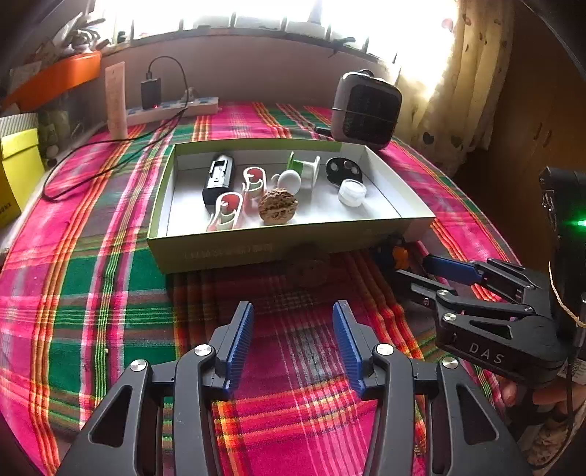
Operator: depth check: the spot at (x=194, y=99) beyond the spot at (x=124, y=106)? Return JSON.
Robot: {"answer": true}
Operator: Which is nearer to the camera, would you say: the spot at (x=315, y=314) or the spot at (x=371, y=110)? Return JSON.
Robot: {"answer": "spot at (x=315, y=314)"}
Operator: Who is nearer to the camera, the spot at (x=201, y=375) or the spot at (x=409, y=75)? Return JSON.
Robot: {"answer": "spot at (x=201, y=375)"}
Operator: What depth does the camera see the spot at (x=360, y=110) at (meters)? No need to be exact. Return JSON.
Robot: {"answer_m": 0.30}
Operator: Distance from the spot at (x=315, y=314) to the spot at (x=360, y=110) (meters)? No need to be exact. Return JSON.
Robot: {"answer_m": 0.33}
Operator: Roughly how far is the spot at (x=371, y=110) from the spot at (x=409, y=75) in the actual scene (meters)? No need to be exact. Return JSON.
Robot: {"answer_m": 0.49}
